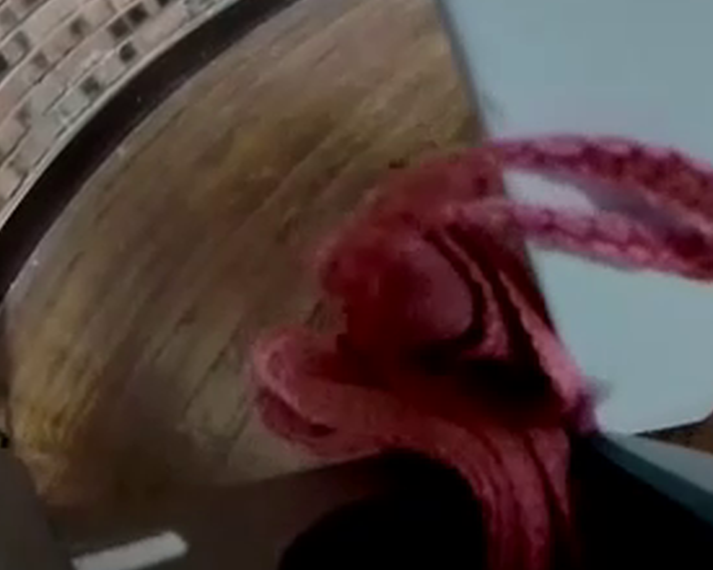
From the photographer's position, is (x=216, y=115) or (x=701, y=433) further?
(x=216, y=115)

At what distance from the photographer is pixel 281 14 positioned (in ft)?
3.22

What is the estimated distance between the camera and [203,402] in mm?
310

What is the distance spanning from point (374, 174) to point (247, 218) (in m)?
0.14

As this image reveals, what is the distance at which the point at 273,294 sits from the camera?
32.8 centimetres

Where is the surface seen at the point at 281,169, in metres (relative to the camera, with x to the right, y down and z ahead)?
(-0.083, -0.118, 0.434)

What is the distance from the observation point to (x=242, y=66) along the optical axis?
0.79 m

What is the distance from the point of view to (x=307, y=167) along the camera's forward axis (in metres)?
0.41

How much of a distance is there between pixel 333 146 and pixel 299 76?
0.853 ft

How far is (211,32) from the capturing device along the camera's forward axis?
94.1 centimetres

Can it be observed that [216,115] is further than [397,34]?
Yes

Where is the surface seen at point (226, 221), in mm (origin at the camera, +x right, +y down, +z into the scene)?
(-134, -61, 431)

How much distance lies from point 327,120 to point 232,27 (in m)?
0.75

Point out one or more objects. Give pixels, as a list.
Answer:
- red knitted cloth (455, 340)

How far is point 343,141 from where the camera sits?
1.331ft

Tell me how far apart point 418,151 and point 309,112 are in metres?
0.21

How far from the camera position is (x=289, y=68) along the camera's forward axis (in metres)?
0.64
